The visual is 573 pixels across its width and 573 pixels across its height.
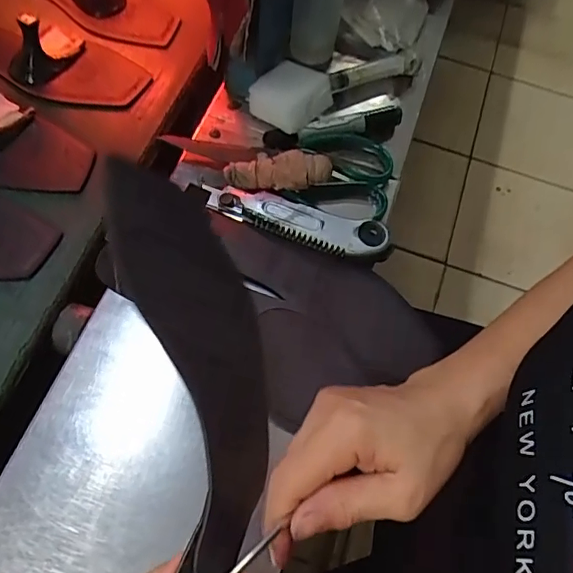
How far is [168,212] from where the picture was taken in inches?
12.09

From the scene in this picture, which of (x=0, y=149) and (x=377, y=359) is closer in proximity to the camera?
(x=377, y=359)

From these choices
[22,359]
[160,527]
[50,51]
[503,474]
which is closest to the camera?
[503,474]

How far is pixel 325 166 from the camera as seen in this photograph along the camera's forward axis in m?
0.450

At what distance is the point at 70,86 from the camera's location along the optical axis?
53.7cm

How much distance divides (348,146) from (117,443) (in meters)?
0.333

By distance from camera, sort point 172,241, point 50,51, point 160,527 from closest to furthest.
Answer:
point 172,241, point 160,527, point 50,51

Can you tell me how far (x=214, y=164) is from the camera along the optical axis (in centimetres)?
48.1

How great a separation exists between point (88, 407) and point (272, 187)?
234mm

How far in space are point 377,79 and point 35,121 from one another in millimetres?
341

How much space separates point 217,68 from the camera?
0.500m

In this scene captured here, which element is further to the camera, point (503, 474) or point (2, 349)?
point (2, 349)

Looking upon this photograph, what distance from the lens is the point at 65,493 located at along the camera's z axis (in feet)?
1.156

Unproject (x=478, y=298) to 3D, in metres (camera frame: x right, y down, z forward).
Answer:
(0.565, 0.036, 1.531)

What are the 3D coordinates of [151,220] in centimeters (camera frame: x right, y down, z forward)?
(-7.5, -3.7, 29.4)

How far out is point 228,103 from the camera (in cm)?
53.1

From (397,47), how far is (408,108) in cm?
8.4

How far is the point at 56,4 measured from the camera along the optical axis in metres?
0.592

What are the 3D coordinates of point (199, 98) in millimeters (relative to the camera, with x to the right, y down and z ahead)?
(-88, -190, 533)

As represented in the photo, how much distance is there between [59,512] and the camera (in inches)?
13.65

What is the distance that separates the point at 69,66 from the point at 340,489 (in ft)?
1.646

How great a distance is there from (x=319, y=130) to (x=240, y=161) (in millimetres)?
84
